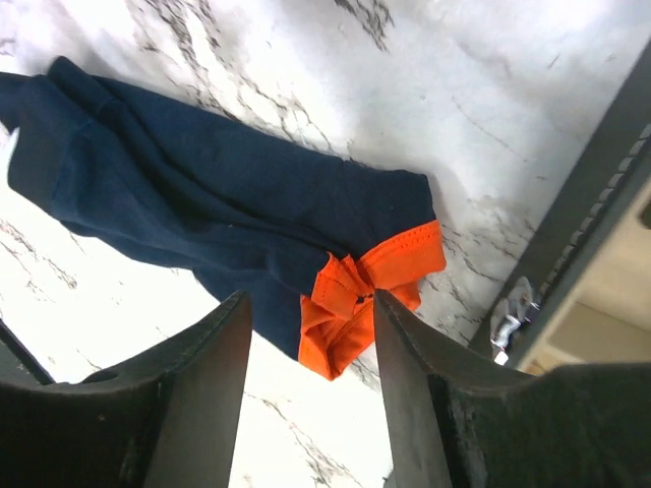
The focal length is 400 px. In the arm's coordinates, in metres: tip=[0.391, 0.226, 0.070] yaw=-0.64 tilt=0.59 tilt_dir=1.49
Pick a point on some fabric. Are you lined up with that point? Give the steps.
Fabric: at (181, 187)
Going straight down, the gripper lands at: (327, 278)
Error right in the picture ≈ -0.073 m
Error up in the picture ≈ 0.031 m
Picture right, in the arm's axes = (cos(yaw), sin(yaw)) = (cos(-0.64), sin(-0.64)) = (0.802, -0.597)
Picture up, in the arm's axes = (-sin(yaw), cos(yaw)) = (0.597, 0.802)
Move = error right × picture right + error up × picture up = -0.073 × (0.802, -0.597) + 0.031 × (0.597, 0.802) = (-0.040, 0.068) m
Goal = tip + move = (0.391, 0.226) + (-0.040, 0.068) = (0.351, 0.294) m
Distance to move = √((-0.040)² + 0.068²) = 0.079 m
Lined up (within 0.02 m)? 0.079 ≥ 0.02, so no
